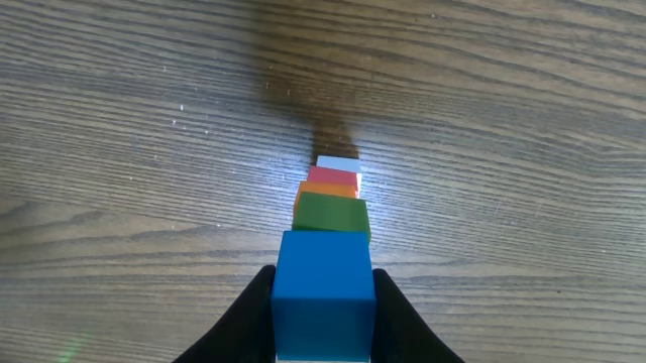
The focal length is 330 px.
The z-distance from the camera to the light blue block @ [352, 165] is 200mm.
